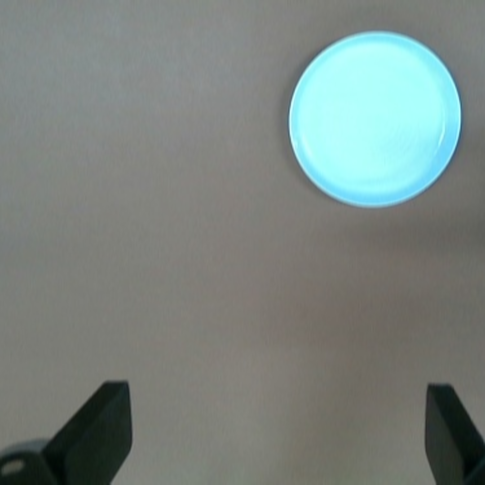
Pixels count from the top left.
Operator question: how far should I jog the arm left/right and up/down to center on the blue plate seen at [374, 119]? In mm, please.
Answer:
right 82 / up 142
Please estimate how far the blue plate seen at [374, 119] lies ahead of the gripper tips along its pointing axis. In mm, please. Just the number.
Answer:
408
